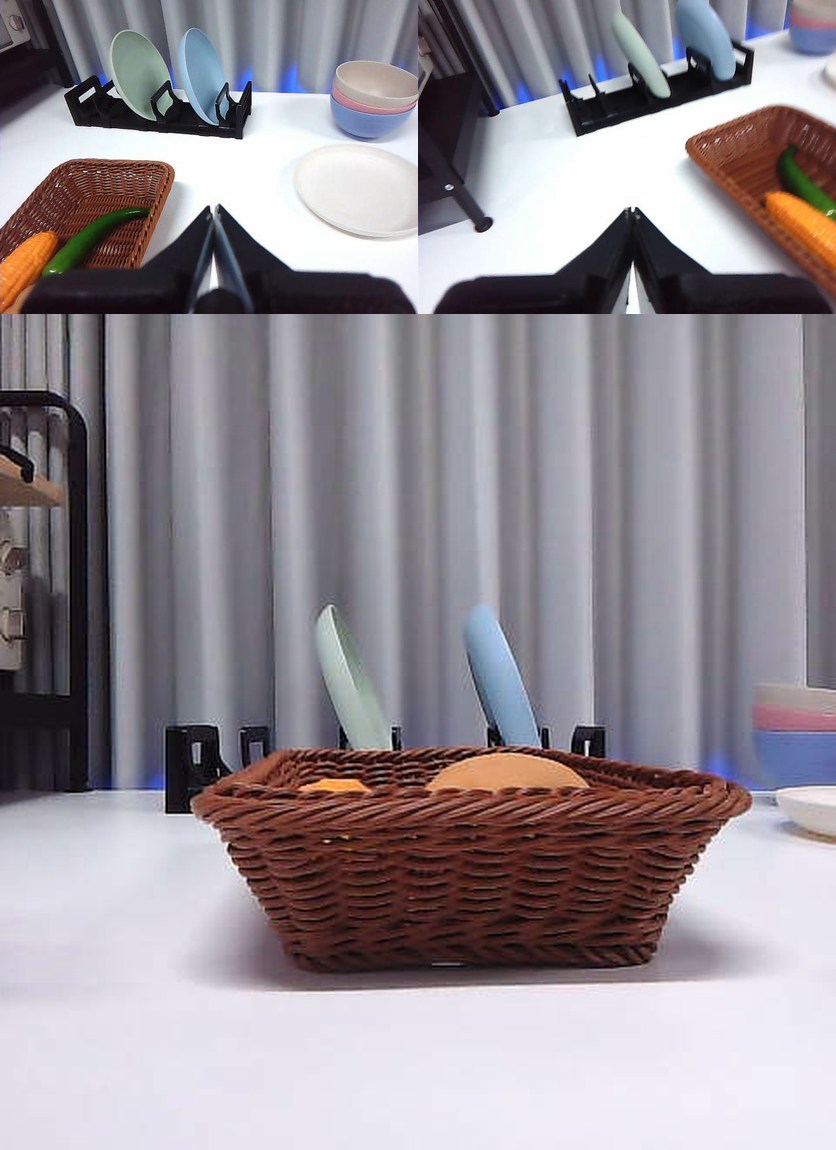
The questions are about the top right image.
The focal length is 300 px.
> What is the depth value of the basket at (744, 157) in centimeters?
About 48.0 centimetres
> Is the point at (616, 118) at a shallower depth than the point at (600, 202)? Write 1 for yes and 0 for no.
0
> What's the distance between the basket at (744, 157) and the point at (474, 111) in centimeters?
About 49.7 centimetres
> Give the depth of the point at (474, 111) relative to the camera. (in centimeters)
About 56.5 centimetres
> The point at (549, 69): more than 40 centimetres from the lens or not? Write 1 for yes and 0 for no.
1
